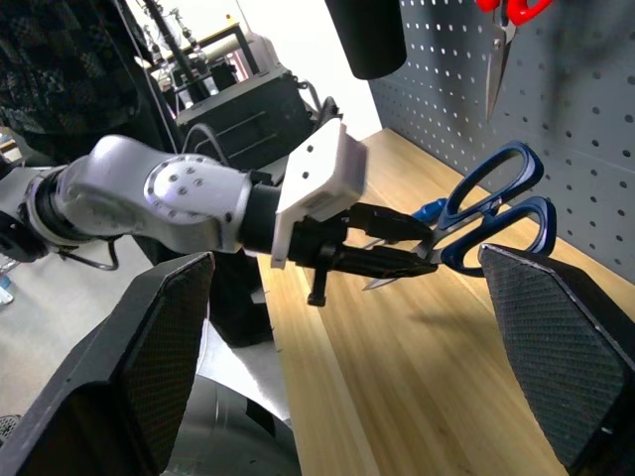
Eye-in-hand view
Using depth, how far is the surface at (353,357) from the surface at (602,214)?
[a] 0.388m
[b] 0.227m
b
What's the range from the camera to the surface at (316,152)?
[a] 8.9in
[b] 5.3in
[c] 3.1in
a
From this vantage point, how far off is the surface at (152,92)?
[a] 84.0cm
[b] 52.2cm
a
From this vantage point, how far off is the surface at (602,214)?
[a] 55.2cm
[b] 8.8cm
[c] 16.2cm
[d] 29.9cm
d
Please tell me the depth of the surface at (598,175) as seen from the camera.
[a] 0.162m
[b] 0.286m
b
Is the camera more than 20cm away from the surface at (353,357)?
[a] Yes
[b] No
a
